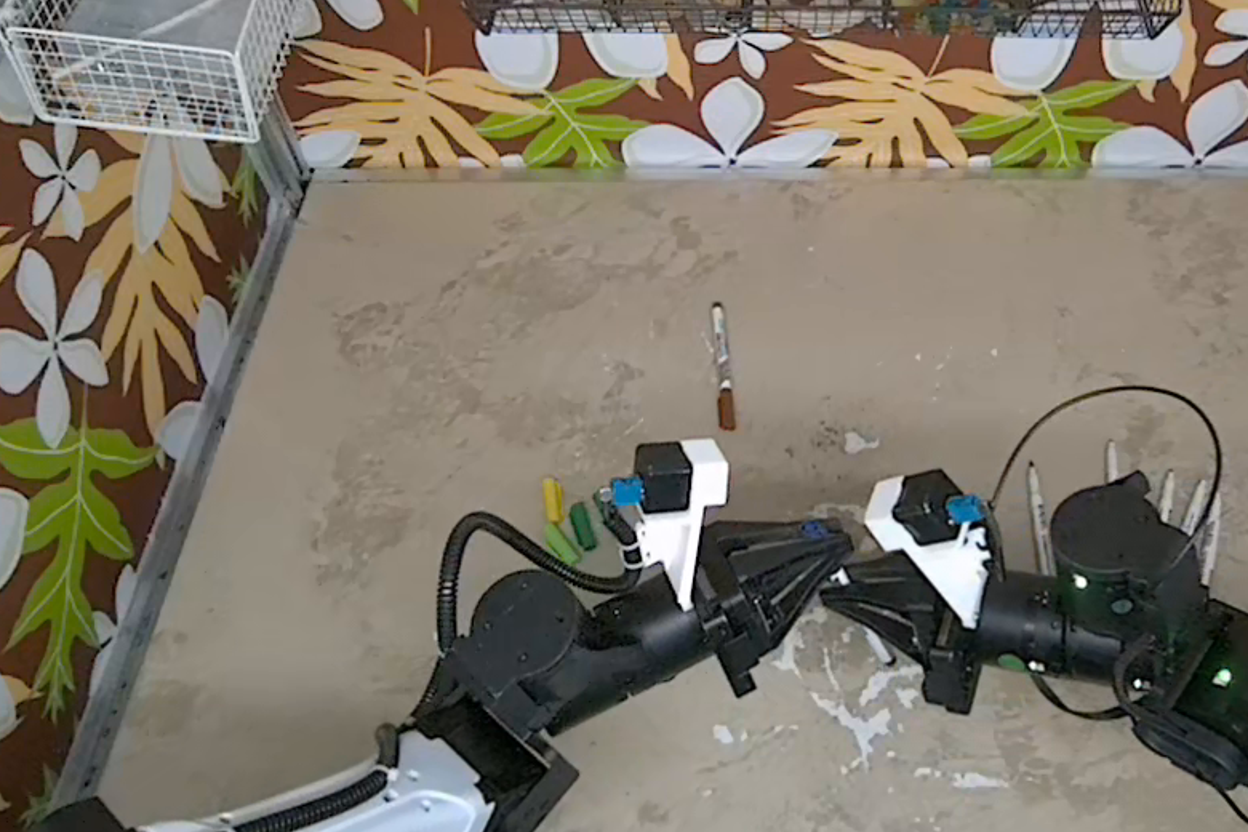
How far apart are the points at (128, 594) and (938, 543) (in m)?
0.731
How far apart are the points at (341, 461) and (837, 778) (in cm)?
50.2
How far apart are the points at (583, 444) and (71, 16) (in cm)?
50.5
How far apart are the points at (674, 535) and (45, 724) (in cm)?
56.3
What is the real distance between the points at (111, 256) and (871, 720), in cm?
71.4
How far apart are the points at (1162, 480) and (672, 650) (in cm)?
50.9
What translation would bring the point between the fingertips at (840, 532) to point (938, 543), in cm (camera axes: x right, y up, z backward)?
5.0, 1.0, 7.9
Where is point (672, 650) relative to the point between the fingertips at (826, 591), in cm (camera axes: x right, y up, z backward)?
-9.0, -1.6, 7.0
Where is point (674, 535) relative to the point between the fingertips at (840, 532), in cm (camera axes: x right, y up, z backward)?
-9.5, 1.1, 6.3
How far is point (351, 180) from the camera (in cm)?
124.9
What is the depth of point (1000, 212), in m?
1.209
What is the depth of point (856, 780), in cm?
85.0
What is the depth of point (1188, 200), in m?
1.213
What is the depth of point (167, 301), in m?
1.037
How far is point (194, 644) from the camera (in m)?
0.918
